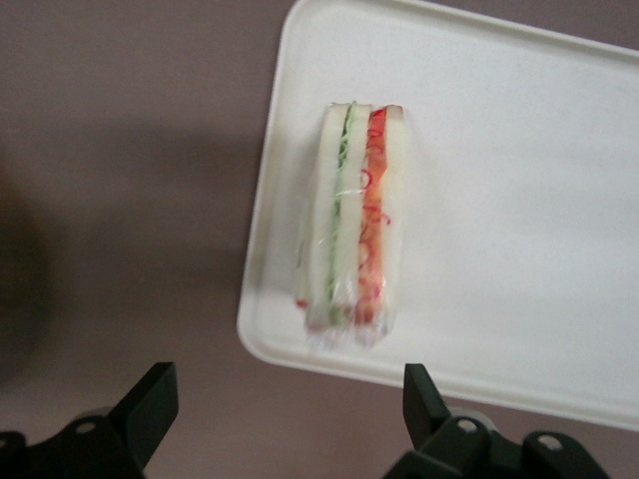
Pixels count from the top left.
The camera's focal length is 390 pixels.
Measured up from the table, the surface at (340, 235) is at eight centimetres.
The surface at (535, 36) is zero centimetres above the table.
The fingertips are fourteen centimetres off the table.
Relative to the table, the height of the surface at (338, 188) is six centimetres.
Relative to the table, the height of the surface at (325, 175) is six centimetres.
